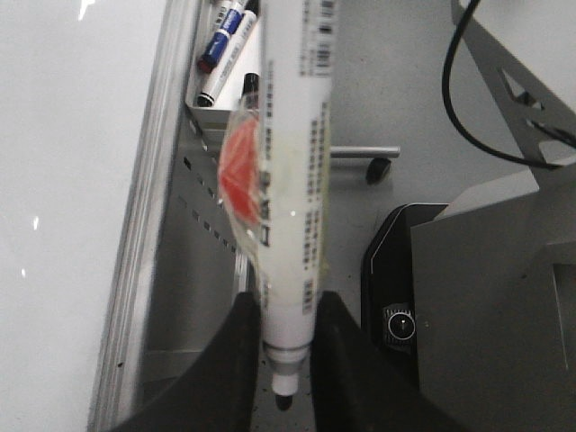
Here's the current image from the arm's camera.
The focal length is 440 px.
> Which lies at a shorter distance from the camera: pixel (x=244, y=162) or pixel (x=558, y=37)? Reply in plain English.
Pixel (x=244, y=162), I think.
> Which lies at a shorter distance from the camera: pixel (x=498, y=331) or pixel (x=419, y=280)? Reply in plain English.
Pixel (x=498, y=331), I think.
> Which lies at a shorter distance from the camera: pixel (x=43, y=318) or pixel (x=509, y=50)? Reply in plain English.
Pixel (x=43, y=318), I think.
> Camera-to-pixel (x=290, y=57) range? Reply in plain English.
Roughly 3.2 in from the viewpoint.
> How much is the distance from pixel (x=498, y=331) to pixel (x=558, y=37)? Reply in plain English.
About 14.1 in, straight-line.
